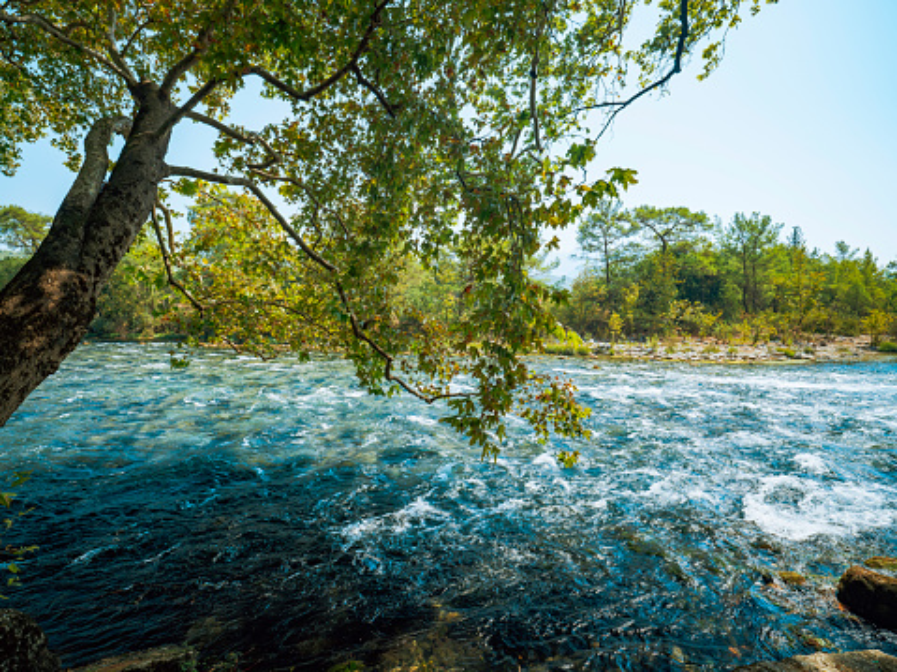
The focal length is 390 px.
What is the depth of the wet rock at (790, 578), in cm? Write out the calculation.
Edges: (778, 574), (805, 581)
Real span ≈ 32.0 cm
Span in pixels = √((805 − 778)² + (581 − 574)²) = 28 px
Depth = focal length × real span ÷ span in pixels = 390 × 32.0 ÷ 28 = 445.7 cm
